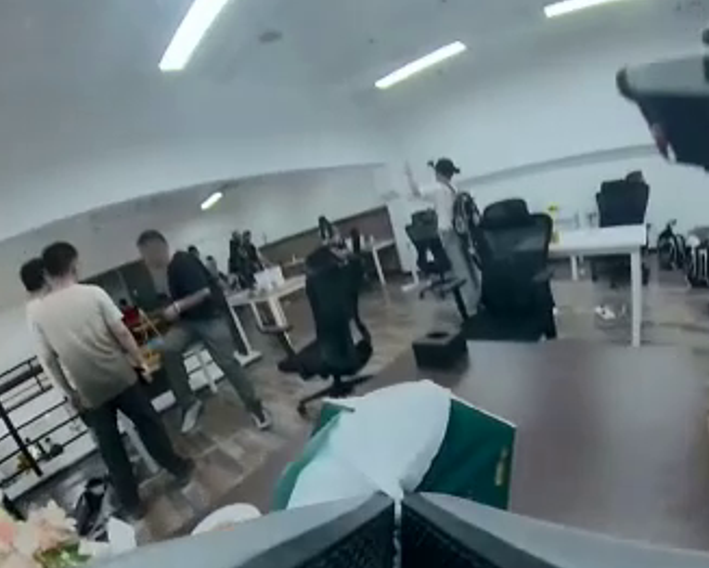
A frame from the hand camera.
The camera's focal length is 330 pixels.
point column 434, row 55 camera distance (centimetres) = 327
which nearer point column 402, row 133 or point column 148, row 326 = point column 148, row 326
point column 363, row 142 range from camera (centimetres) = 517
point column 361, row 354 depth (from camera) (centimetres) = 196
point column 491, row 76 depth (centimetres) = 399
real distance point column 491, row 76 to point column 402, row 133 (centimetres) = 163
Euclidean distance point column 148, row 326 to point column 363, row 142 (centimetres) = 420
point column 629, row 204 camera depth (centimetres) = 289
